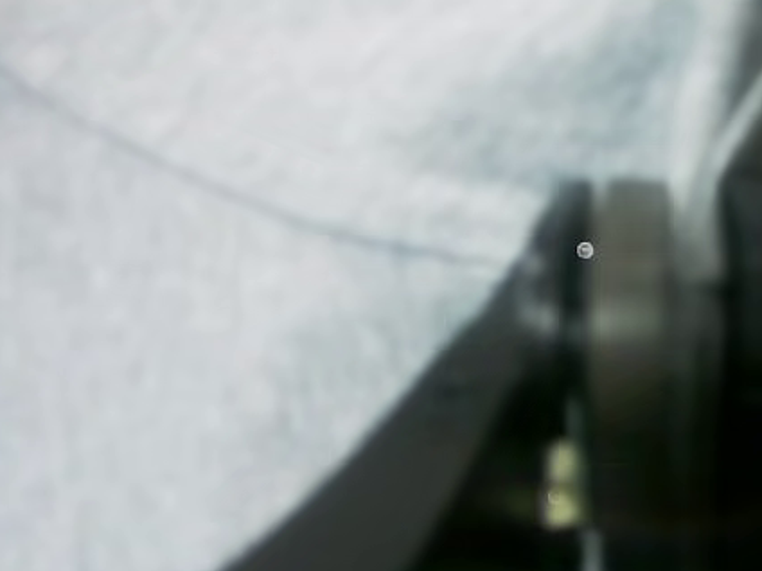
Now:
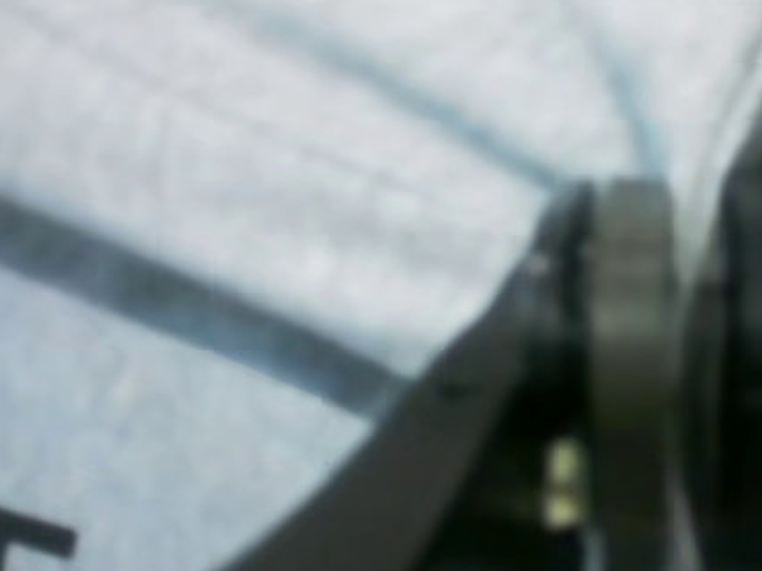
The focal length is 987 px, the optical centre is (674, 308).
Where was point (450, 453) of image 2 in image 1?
on the gripper
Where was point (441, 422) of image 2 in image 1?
on the gripper
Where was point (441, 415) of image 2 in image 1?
on the gripper
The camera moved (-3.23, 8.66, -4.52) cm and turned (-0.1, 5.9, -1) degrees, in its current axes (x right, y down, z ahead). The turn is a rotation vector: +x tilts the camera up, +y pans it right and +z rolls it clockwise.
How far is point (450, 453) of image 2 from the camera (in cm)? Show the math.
Match in image 1: it moves with the camera, so can't triangulate
Depth ~ 7.8 cm
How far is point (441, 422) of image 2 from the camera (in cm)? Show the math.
Match in image 1: it moves with the camera, so can't triangulate
Depth ~ 8.2 cm
